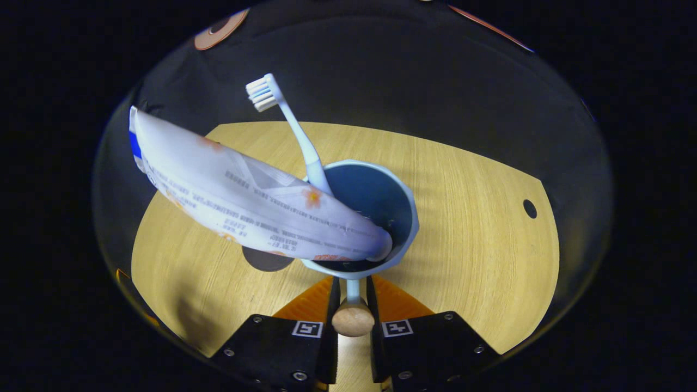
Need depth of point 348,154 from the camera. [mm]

281

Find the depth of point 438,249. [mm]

181

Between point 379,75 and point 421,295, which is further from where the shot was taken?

point 379,75

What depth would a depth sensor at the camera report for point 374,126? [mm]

362

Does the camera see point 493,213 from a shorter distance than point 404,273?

No.

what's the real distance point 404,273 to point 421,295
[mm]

35

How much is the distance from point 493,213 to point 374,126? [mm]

316

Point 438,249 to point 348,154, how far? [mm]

211

